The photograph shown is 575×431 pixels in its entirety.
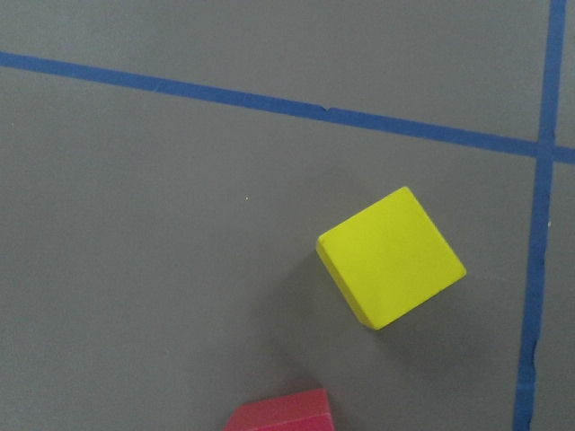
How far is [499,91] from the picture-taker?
25.6 cm

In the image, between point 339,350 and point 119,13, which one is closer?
point 339,350

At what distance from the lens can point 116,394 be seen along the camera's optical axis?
0.766 ft

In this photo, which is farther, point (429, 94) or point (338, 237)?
point (429, 94)

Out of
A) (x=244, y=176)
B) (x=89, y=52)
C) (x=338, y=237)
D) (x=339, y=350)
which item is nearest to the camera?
(x=338, y=237)

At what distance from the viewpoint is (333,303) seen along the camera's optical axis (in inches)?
9.32

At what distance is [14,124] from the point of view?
26.6 centimetres

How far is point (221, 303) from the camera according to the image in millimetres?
240

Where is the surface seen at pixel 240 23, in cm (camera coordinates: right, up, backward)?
(-3.1, 12.6, -27.2)

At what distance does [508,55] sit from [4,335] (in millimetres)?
349

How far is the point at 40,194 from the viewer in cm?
25.7

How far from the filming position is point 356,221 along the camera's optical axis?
192 millimetres

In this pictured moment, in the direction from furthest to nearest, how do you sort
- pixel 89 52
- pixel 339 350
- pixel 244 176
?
pixel 89 52
pixel 244 176
pixel 339 350

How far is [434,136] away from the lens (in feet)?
0.825

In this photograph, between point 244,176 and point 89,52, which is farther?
point 89,52

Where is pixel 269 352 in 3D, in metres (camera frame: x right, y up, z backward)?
(-0.010, -0.076, -0.233)

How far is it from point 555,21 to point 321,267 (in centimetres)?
21.7

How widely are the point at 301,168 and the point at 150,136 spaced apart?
0.317 feet

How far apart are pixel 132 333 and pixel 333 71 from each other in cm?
19.9

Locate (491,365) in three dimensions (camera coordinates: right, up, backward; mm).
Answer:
(111, -81, -227)

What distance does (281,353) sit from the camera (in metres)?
0.233

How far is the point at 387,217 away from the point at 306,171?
7.4 cm

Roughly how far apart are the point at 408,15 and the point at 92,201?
23.1cm
